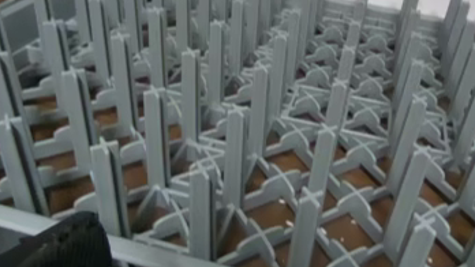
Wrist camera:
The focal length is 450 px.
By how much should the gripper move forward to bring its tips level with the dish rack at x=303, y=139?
~22.4 cm.

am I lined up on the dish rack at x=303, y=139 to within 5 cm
No.

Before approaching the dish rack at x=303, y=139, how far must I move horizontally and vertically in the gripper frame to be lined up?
Right 0.3 cm and down 12.4 cm.

